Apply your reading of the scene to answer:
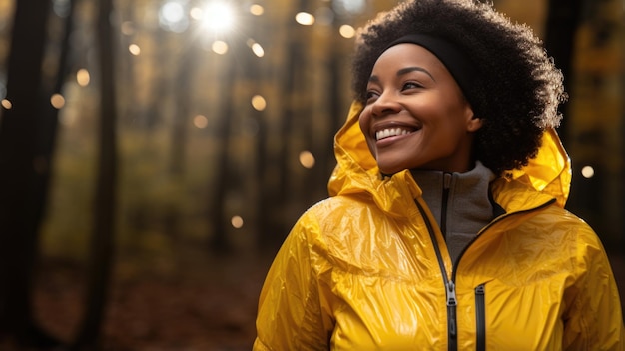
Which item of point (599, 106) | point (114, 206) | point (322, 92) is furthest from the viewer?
point (322, 92)

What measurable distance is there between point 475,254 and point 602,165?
42.2 ft

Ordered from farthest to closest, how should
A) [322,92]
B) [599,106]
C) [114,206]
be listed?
[322,92] > [599,106] > [114,206]

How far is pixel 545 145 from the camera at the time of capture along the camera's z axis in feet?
8.65

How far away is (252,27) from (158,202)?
5532 millimetres

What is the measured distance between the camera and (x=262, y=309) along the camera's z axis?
2303 mm

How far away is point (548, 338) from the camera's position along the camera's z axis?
2.02m

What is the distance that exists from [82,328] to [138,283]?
21.5 feet

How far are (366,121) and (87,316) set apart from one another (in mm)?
5872

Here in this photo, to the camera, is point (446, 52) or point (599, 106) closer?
point (446, 52)

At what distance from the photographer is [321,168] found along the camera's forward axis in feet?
69.7

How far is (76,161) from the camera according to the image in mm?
15758

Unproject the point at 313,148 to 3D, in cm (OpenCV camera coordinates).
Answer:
(5, -83, 2048)

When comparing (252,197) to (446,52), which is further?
(252,197)

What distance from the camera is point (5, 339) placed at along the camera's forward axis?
7621mm

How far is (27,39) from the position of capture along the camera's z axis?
6.82m

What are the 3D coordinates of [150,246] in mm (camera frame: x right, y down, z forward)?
(-3826, 1672, 15742)

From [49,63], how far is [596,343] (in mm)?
12053

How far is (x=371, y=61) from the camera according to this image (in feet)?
8.65

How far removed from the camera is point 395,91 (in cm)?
229

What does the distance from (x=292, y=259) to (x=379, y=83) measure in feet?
2.25

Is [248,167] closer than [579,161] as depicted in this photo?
No

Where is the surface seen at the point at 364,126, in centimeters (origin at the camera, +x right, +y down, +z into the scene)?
(19, -17, 238)
